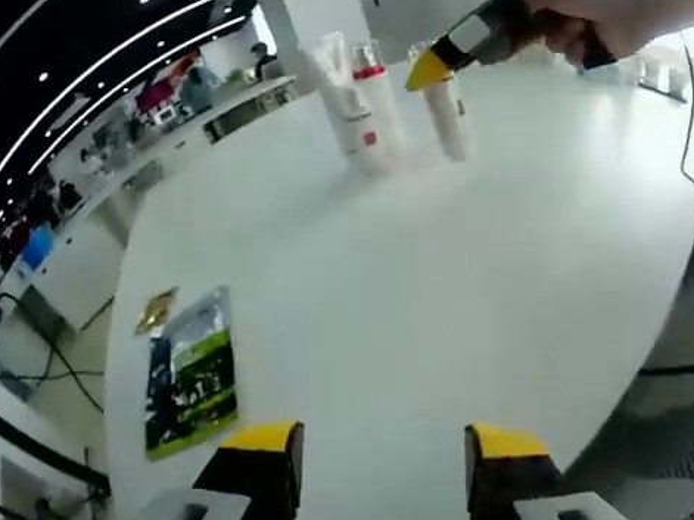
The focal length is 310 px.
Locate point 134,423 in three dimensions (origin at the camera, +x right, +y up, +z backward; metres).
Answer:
(-0.215, -0.150, -0.221)

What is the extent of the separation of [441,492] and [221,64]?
6168 millimetres

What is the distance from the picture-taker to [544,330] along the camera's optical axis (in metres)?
0.166

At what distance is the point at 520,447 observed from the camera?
0.074 m

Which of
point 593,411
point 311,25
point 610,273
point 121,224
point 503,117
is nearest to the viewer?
point 593,411

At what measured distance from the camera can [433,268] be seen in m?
0.236

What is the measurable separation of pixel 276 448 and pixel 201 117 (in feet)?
10.545

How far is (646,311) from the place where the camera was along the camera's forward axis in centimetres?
13.9

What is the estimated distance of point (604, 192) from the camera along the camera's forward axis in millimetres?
232

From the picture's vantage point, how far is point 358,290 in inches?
9.66

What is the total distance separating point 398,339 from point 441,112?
201 mm

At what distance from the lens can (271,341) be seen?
0.239 meters

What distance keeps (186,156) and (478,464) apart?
2.459m

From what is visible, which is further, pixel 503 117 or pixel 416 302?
pixel 503 117

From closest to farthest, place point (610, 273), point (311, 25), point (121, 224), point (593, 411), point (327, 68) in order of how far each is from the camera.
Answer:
point (593, 411) < point (610, 273) < point (327, 68) < point (311, 25) < point (121, 224)

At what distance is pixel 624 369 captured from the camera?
124 millimetres

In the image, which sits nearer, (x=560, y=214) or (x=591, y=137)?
(x=560, y=214)

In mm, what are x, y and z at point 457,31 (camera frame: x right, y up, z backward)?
(74, 173, -176)

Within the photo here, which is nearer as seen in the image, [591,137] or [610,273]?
[610,273]

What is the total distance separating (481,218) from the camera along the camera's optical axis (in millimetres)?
260

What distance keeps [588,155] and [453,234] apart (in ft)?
0.762

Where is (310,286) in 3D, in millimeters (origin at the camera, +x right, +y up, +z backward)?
(-32, -23, -269)

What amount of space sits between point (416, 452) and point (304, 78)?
2818mm
